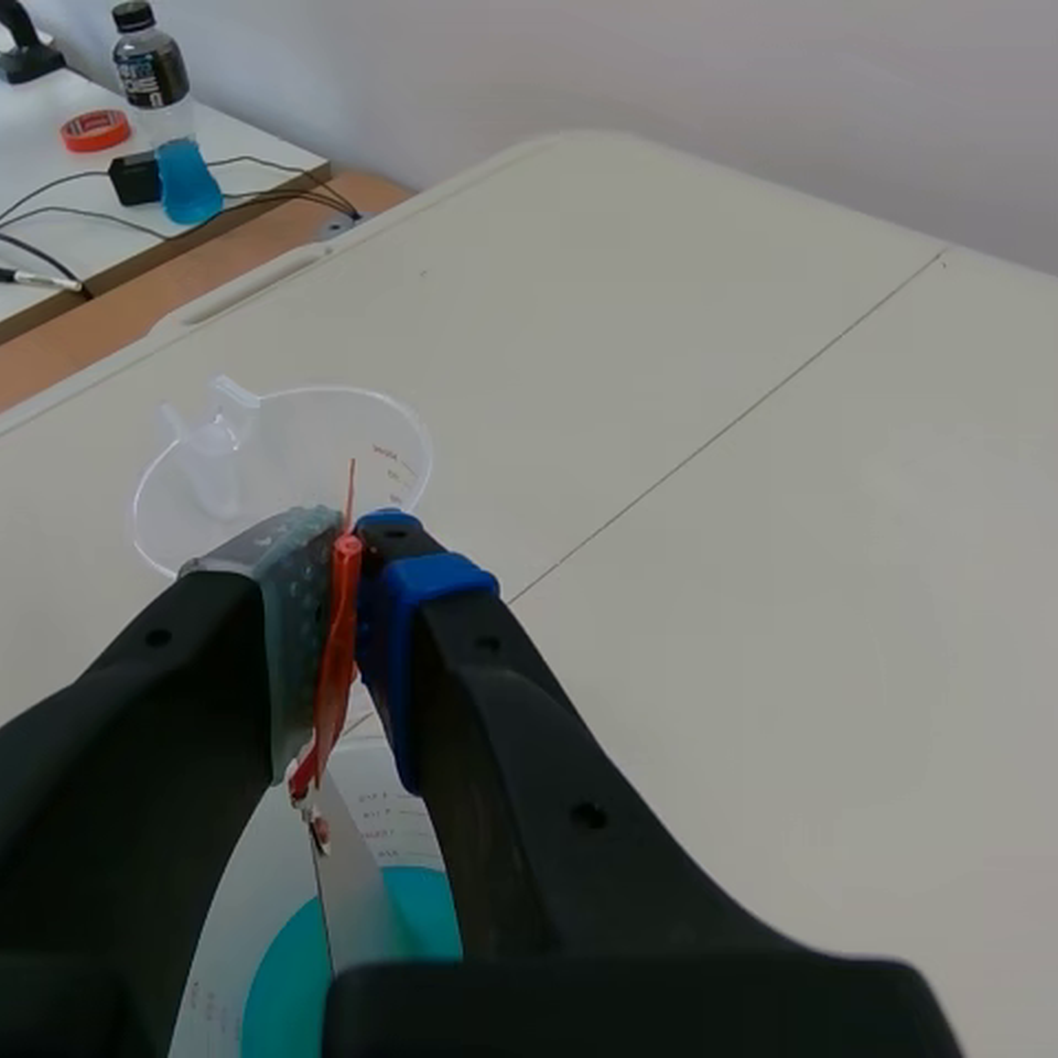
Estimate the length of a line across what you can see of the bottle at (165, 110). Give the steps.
True size: about 6.6 cm
Opposite edges: (133, 120), (190, 104)
Apparent size = sqrt((190 - 133)^2 + (120 - 104)^2) = 59 px
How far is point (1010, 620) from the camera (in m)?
0.305
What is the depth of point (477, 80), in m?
0.847
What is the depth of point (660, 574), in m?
0.335
